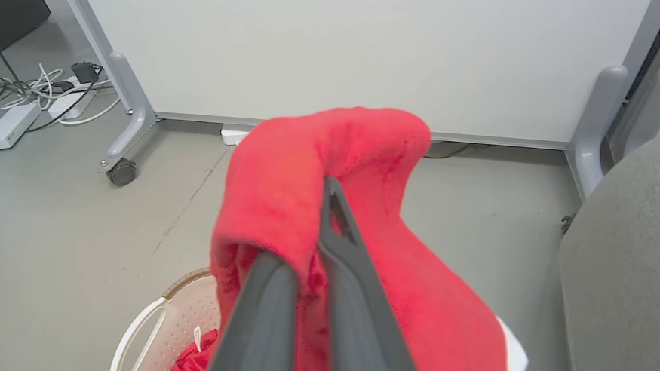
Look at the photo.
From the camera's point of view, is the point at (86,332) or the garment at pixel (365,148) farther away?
Probably the point at (86,332).

